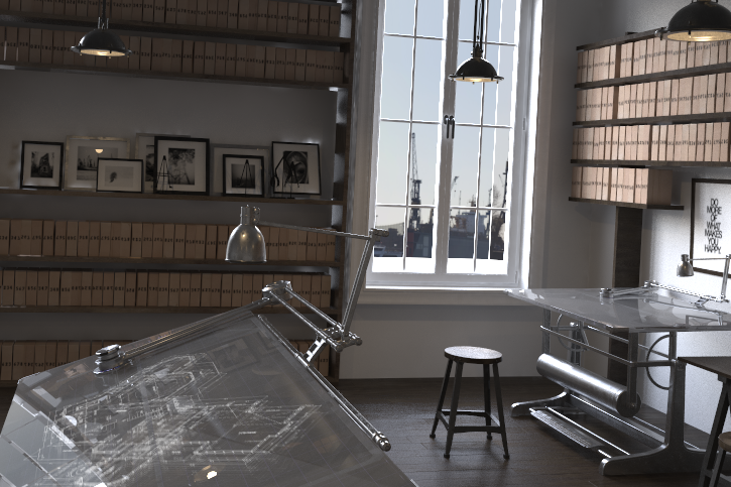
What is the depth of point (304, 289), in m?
6.223
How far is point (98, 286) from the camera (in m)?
5.889
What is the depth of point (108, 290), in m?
5.906
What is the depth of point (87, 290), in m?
5.867
